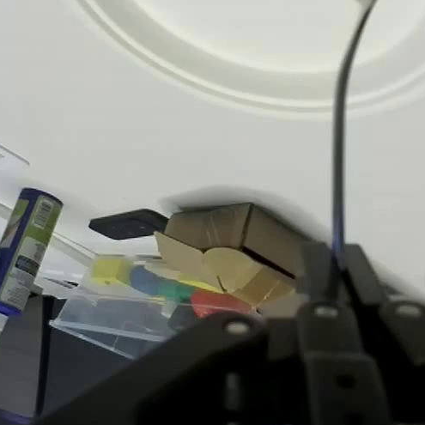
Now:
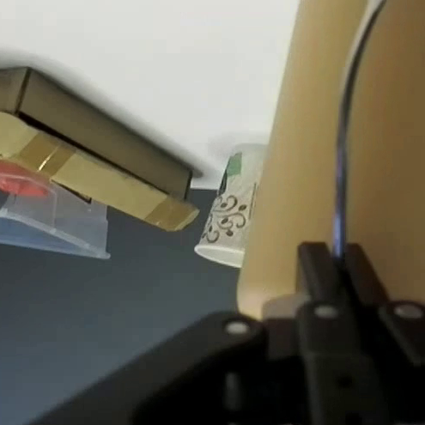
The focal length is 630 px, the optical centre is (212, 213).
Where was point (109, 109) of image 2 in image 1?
[324, 241]
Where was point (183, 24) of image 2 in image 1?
out of view
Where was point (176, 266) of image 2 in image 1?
hidden
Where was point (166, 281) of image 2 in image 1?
hidden
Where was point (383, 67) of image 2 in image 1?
out of view
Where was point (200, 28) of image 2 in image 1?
out of view
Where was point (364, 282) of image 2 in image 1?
on the gripper
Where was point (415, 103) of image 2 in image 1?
out of view
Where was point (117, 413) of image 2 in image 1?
on the gripper
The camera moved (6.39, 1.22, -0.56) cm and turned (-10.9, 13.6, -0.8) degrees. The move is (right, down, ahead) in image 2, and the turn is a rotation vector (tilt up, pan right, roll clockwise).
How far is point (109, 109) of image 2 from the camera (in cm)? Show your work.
Match in image 1: (324, 241)
Lens distortion: small
With the camera's turn undone = (324, 241) rotated by (10.9, -13.6, 0.8) degrees = (174, 121)
Shift in x = 174 − 109 = 65 px
Pixels from centre = 174 − 212 = -38 px
Depth = (focal length × move right − pixels from centre × move ahead) / shift = (630 × 6.39 − (-38) × (-0.56)) / 65 = (4025.7 − 21.28) / 65 = 4004.42 / 65 = 61.6 cm
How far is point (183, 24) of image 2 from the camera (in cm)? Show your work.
Match in image 1: out of view, so can't triangulate
Depth by eye ≈ 42.5 cm
